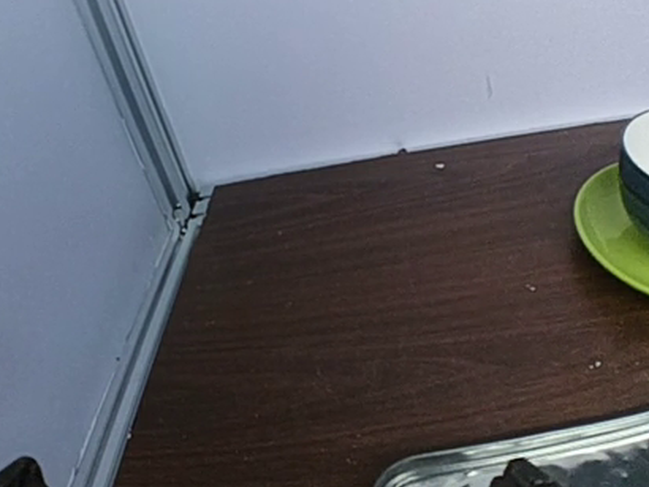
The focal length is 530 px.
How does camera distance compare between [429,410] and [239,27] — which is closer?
[429,410]

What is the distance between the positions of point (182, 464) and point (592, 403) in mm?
207

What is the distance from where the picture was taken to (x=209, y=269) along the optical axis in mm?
387

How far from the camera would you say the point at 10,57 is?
293mm

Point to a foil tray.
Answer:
[632, 475]

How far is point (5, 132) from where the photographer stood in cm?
28.3

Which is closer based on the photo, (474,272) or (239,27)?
(474,272)

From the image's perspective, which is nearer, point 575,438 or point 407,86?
point 575,438

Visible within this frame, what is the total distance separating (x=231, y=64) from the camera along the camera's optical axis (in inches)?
17.99

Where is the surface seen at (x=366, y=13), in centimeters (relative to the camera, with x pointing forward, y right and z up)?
(42.6, 3.9, 19.6)

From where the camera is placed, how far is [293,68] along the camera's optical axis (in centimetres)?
45.8

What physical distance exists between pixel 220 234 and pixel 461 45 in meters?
0.266

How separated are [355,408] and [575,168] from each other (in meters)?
0.264

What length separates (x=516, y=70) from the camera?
0.447 m

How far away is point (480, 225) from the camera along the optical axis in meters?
0.363

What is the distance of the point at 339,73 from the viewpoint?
0.459 m

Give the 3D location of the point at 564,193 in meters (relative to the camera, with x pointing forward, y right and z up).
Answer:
(0.368, 0.178, 0.035)

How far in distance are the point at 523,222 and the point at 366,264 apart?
0.374 ft
